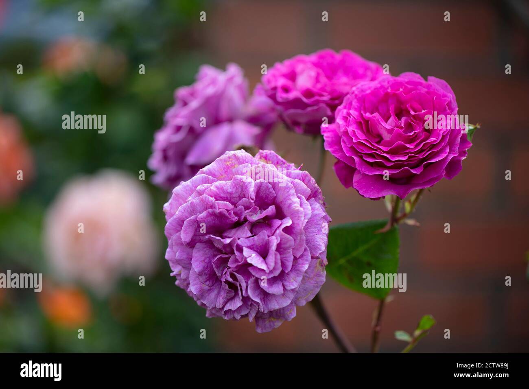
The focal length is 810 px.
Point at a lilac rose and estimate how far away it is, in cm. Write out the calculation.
Location: (249, 237)
Edge pixels: (227, 151), (271, 328)
Apparent span = sqrt((271 - 227)^2 + (328 - 151)^2) = 182 px
Physical span ≈ 8.2 cm
Distance from the camera = focal length * physical span / apparent span = 810 * 8.2 / 182 = 36.5 cm
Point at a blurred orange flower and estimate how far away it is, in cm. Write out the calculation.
Location: (84, 59)
Edge pixels: (44, 53), (126, 65)
Apparent span = sqrt((126 - 44)^2 + (65 - 53)^2) = 83 px
Physical span ≈ 7.4 cm
Distance from the camera = focal length * physical span / apparent span = 810 * 7.4 / 83 = 72.2 cm
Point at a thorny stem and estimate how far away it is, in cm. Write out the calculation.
Location: (317, 300)
Edge pixels: (322, 137), (342, 351)
Apparent span = sqrt((342 - 322)^2 + (351 - 137)^2) = 215 px
Physical span ≈ 11.0 cm
Distance from the camera = focal length * physical span / apparent span = 810 * 11.0 / 215 = 41.4 cm
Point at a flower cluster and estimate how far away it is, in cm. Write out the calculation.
Location: (278, 200)
Edge pixels: (167, 258), (437, 79)
Apparent span = sqrt((437 - 167)^2 + (258 - 79)^2) = 324 px
Physical span ≈ 15.0 cm
Distance from the camera = focal length * physical span / apparent span = 810 * 15.0 / 324 = 37.5 cm
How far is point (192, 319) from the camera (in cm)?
77.5
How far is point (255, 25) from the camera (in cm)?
83.9
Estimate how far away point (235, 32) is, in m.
0.840
